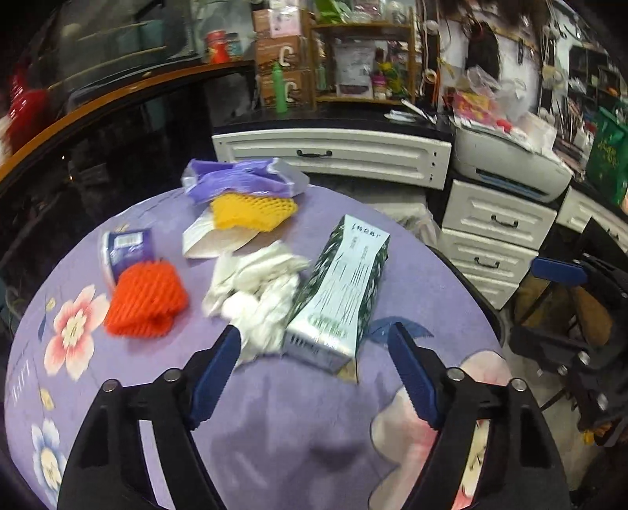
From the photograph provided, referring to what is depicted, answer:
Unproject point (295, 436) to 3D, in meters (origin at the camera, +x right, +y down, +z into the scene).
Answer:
(-0.013, 0.115, 0.130)

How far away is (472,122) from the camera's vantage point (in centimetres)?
44.4

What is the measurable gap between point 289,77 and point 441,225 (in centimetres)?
78.1

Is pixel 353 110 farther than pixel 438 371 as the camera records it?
Yes

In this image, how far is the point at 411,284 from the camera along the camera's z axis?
21.3cm

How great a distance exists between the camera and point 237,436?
12.9 cm

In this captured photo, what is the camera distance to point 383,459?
4.44 inches

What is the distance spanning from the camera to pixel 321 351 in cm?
13.7

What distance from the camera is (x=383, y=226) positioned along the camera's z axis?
27.7 centimetres

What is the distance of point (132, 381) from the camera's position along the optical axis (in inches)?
6.00

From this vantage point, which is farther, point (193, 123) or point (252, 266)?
point (193, 123)

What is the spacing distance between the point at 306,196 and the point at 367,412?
283 mm

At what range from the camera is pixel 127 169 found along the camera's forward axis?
105.0 centimetres

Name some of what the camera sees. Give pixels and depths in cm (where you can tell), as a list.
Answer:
- round purple flowered table [298,431]: 13.2 cm
- yellow foam net [251,210]
- purple bag [243,180]: 26.1 cm
- green-and-white tissue pack [341,290]: 15.5 cm
- orange foam net [145,298]
- printer [510,164]: 44.0 cm

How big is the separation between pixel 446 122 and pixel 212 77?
1073 mm

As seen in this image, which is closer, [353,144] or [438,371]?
[438,371]

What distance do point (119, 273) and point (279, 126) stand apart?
0.642 meters

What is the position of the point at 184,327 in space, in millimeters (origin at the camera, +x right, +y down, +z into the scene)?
(-121, 60, 194)
